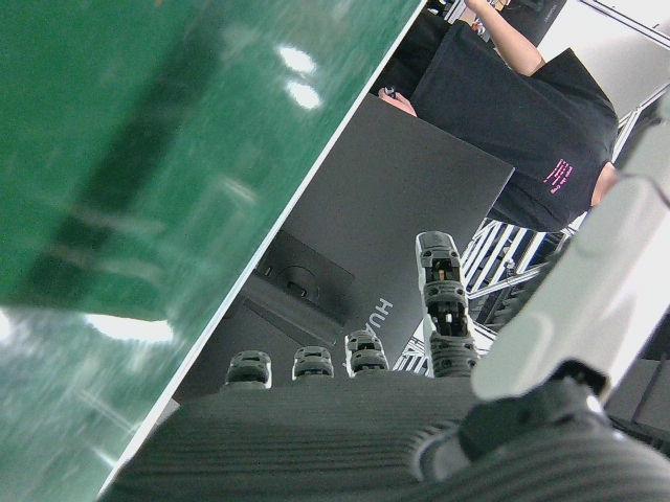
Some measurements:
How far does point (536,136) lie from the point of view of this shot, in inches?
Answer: 50.7 inches
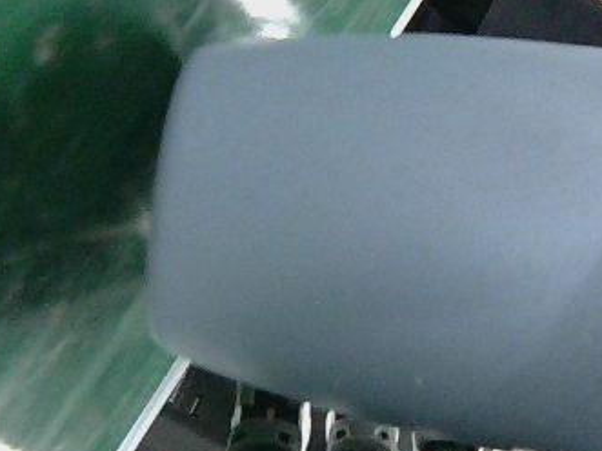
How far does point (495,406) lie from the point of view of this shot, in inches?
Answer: 4.6 inches
